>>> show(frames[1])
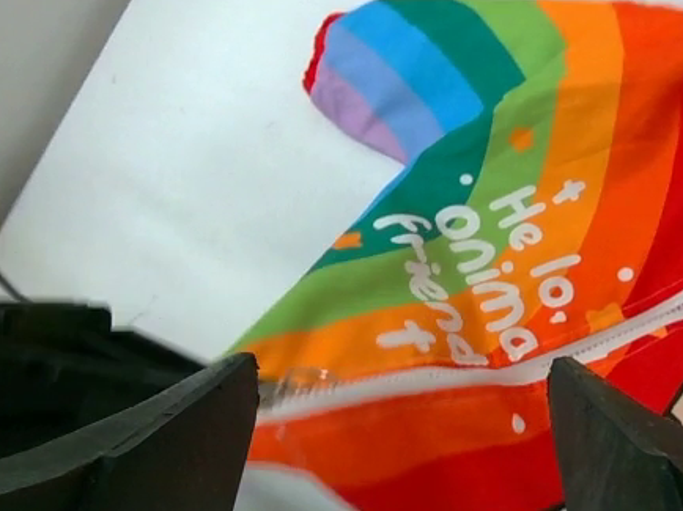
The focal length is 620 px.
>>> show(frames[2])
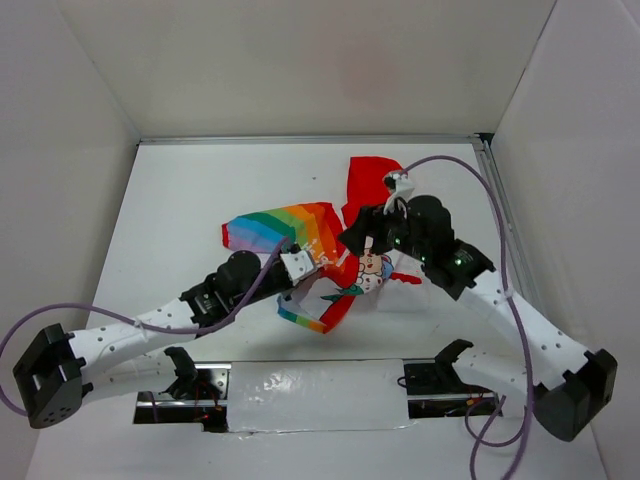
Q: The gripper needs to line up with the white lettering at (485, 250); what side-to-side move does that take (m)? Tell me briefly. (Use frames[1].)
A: For the white lettering at (485, 250): 0.041 metres to the right.
